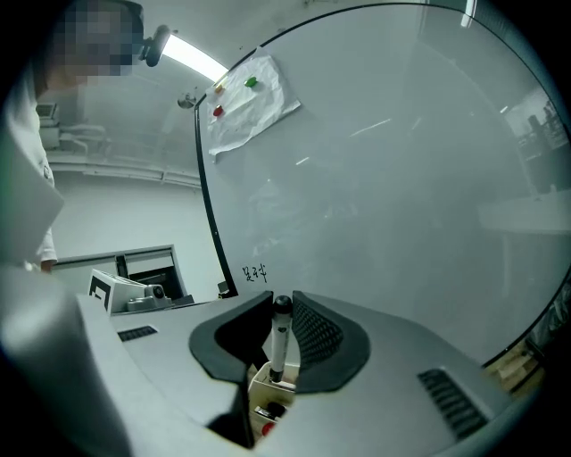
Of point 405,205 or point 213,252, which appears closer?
point 405,205

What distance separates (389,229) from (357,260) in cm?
5.0

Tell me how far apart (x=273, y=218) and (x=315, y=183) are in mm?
75

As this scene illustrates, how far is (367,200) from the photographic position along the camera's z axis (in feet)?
0.449

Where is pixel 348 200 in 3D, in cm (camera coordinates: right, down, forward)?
(7.3, -2.9, 14.6)

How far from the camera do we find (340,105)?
140mm

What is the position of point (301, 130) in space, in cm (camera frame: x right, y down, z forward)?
(2.3, -13.3, 16.7)

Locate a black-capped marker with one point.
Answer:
(279, 335)

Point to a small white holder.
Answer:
[266, 393]

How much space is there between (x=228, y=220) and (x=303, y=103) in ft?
0.750

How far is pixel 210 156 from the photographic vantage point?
25.8 cm

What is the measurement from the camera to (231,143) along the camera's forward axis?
22.6cm

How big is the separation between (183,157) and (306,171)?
10.396 ft

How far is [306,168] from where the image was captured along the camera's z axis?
6.56 inches

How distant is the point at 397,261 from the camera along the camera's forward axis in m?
0.123

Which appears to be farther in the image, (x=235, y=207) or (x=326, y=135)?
(x=235, y=207)

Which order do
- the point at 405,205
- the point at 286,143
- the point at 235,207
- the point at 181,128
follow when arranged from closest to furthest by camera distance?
the point at 405,205
the point at 286,143
the point at 235,207
the point at 181,128

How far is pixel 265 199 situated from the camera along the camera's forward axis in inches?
7.70

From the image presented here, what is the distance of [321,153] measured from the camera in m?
0.157
